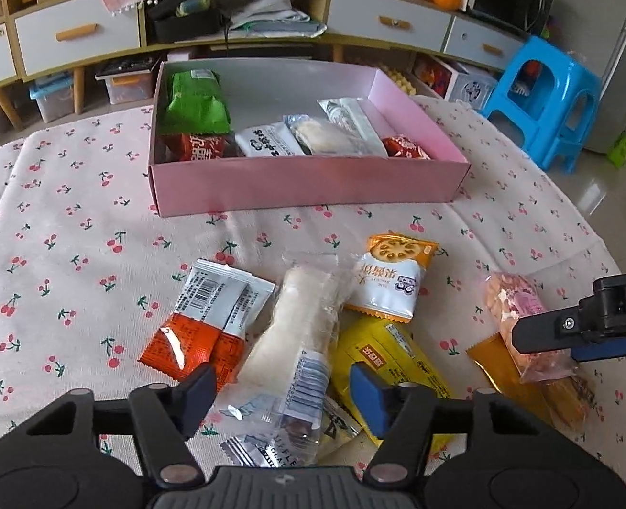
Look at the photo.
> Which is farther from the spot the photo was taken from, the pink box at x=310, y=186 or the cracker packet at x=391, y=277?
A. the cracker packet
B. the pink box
B
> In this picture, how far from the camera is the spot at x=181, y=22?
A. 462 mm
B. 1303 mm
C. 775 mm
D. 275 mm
C
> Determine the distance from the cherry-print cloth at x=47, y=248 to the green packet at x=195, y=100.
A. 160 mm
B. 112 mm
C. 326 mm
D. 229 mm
A
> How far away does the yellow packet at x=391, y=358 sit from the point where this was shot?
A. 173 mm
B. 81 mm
A
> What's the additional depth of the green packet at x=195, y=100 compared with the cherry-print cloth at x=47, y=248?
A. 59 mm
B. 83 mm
A
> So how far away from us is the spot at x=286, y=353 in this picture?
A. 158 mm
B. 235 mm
A
